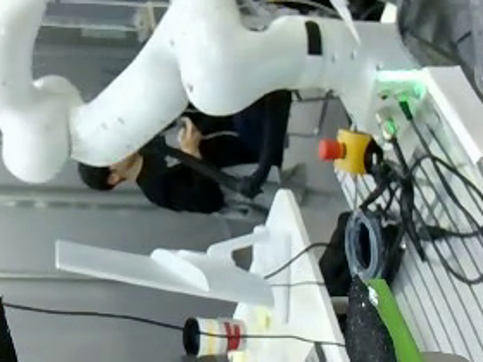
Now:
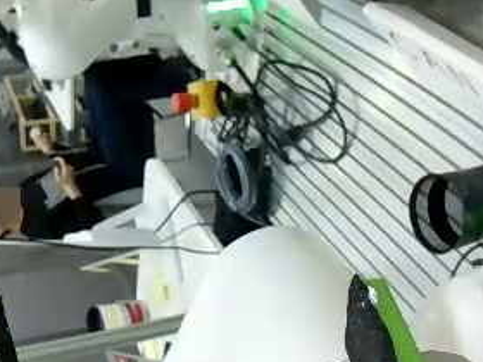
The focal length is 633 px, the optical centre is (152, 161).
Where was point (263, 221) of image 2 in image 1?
hidden
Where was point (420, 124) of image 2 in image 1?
out of view
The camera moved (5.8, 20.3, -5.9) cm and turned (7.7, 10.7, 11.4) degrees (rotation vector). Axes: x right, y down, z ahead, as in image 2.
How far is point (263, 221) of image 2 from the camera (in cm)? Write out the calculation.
Match in image 1: hidden, so can't triangulate
Estimated depth ≈ 111.6 cm
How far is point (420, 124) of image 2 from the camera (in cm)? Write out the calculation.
Match in image 1: out of view, so can't triangulate
Estimated depth ≈ 72.7 cm
